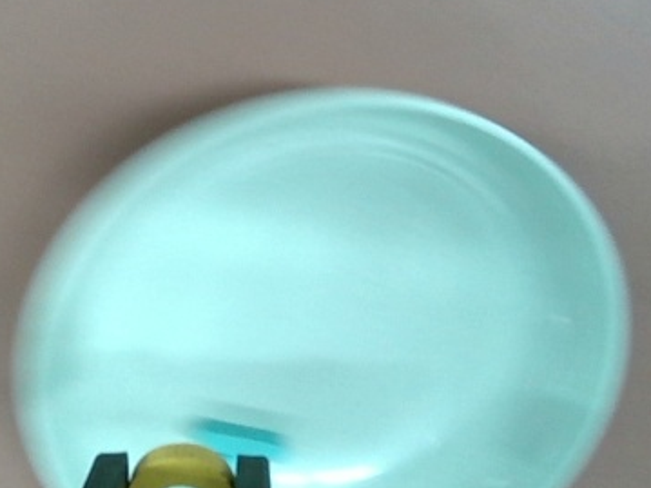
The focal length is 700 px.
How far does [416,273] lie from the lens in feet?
0.803

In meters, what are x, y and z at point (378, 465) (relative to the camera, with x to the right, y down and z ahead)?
(0.019, 0.085, 0.274)

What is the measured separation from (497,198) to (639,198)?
0.059 m

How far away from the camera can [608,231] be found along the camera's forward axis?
26.2cm

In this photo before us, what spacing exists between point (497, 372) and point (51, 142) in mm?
176

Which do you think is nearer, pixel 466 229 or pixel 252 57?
pixel 252 57

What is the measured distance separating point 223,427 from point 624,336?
0.155 m

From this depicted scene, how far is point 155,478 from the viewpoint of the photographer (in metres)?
0.146

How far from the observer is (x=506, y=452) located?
0.274 metres

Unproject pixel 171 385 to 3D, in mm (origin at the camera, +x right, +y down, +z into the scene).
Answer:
(-54, 50, 242)

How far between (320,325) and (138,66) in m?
0.106

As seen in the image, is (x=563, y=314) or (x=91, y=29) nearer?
(x=91, y=29)

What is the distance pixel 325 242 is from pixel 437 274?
0.042 meters

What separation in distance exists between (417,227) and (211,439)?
10.6 cm

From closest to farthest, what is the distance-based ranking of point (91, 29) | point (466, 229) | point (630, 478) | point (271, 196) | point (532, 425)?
1. point (91, 29)
2. point (271, 196)
3. point (466, 229)
4. point (532, 425)
5. point (630, 478)

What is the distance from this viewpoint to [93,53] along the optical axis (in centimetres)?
20.1

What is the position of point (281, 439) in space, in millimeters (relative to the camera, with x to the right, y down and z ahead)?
(-17, 73, 260)

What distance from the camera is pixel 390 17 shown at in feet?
0.711

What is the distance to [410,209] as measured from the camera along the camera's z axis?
0.234m

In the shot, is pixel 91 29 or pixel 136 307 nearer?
pixel 91 29

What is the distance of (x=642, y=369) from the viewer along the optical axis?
28.9 cm

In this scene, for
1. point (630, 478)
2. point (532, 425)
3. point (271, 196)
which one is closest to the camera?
point (271, 196)

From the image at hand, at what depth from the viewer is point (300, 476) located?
0.269 meters
